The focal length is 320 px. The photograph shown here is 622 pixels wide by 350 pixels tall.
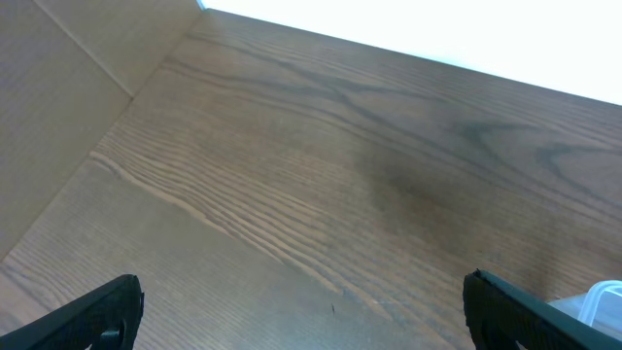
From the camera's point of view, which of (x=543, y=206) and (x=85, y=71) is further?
(x=85, y=71)

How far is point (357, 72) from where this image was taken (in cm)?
48.0

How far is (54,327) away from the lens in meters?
0.064

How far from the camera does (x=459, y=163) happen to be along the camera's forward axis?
39.4 cm

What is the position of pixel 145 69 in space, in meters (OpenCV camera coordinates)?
(-0.289, -0.183, 0.540)

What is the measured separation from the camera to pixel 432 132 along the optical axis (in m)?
0.418

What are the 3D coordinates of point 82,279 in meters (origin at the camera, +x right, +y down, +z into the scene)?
(-0.308, 0.138, 0.417)

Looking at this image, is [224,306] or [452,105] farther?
[452,105]

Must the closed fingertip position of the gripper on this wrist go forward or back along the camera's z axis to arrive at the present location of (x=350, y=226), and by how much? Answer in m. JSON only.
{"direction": "forward", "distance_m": 0.290}

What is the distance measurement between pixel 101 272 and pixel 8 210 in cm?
16.5

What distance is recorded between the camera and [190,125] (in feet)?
1.618

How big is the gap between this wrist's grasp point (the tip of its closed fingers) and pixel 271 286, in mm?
296

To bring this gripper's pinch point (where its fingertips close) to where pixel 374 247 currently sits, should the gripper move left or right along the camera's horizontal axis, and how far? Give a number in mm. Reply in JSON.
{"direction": "right", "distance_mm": 73}

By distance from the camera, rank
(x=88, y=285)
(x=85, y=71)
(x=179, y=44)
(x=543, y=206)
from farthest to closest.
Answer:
(x=179, y=44) → (x=85, y=71) → (x=88, y=285) → (x=543, y=206)

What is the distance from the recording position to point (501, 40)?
1.283 feet

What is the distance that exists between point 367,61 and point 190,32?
1.127 feet

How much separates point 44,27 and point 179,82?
18.3cm

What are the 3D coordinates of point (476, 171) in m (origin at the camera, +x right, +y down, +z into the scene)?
(0.201, -0.005, 0.386)

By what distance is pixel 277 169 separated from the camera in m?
0.435

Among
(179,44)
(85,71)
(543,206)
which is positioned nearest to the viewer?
(543,206)

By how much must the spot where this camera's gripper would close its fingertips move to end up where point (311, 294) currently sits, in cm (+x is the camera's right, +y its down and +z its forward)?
(-0.1, 10.1, 26.5)

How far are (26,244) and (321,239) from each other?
1.424ft

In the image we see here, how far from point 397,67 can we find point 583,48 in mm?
215

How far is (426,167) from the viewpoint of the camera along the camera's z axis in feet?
1.310

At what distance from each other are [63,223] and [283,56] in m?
0.419

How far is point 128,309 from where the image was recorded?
0.286 feet

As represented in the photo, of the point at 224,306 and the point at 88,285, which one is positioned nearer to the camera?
the point at 224,306
